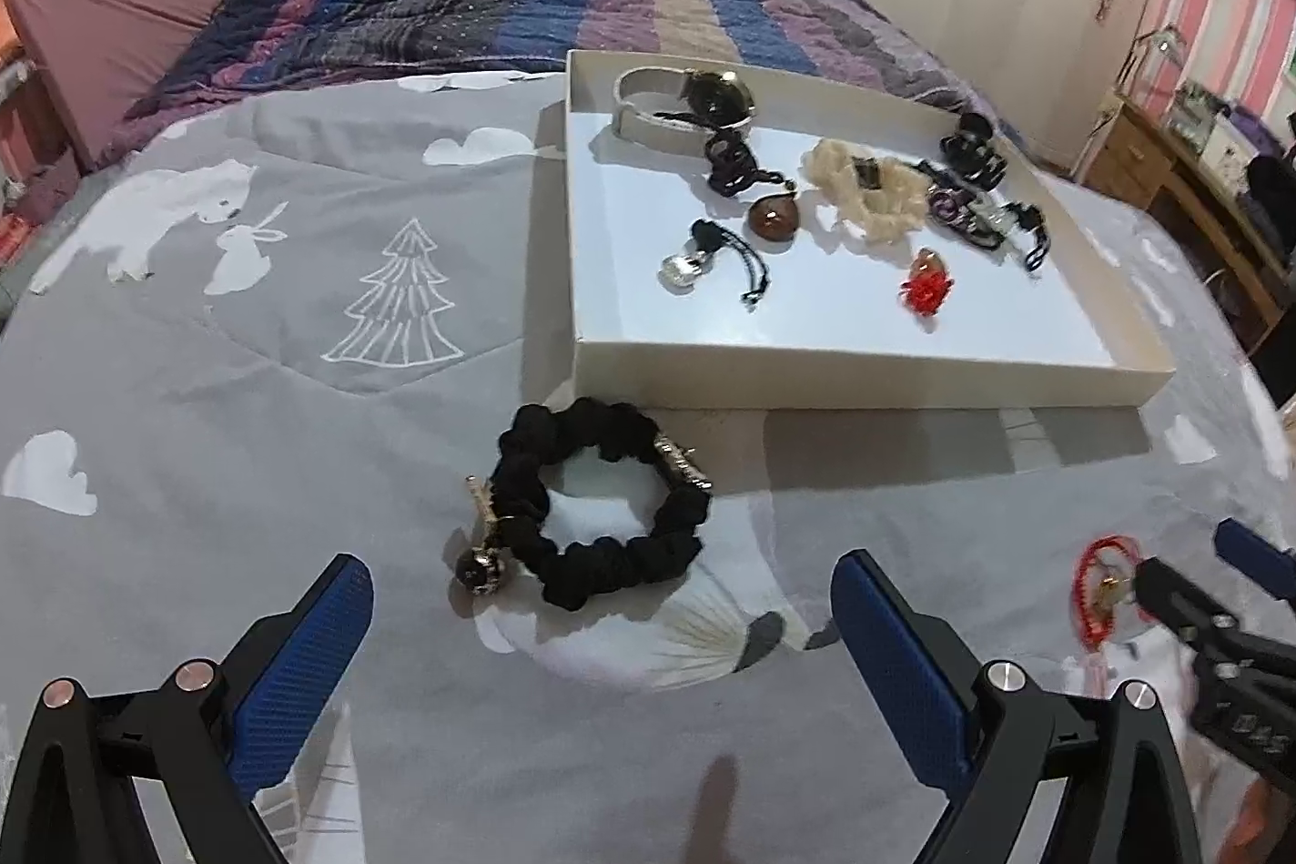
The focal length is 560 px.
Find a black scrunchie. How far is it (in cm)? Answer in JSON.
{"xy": [580, 571], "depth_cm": 14.2}
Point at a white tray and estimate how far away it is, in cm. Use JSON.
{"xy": [772, 361], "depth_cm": 16.5}
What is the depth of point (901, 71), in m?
0.96
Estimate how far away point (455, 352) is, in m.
0.20
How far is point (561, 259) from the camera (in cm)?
22.6
